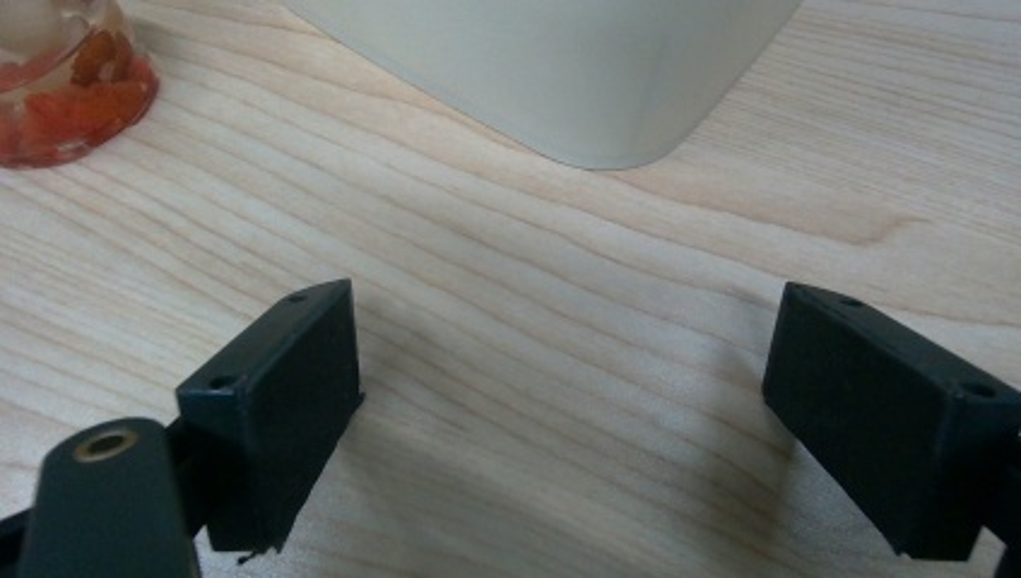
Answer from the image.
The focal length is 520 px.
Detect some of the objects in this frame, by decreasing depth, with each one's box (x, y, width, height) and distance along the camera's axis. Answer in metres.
- clear jar with red contents: [0, 0, 159, 169]; 0.122 m
- white plastic container: [287, 0, 512, 169]; 0.106 m

